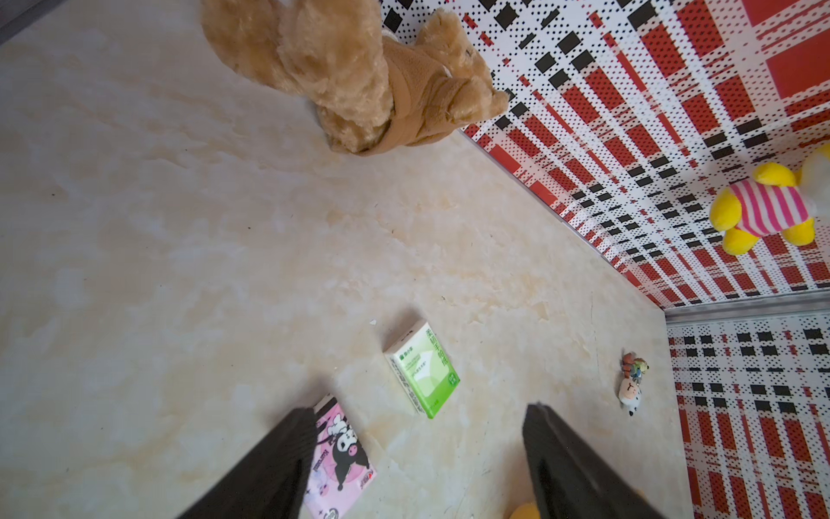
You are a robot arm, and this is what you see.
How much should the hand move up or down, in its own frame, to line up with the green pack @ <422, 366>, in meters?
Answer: 0.134 m down
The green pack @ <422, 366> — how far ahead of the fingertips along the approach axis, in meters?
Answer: 0.150 m
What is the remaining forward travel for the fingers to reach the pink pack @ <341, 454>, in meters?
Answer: 0.077 m
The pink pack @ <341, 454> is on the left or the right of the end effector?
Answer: Left
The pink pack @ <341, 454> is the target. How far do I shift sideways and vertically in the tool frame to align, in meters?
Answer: 0.061 m left, then 0.147 m down
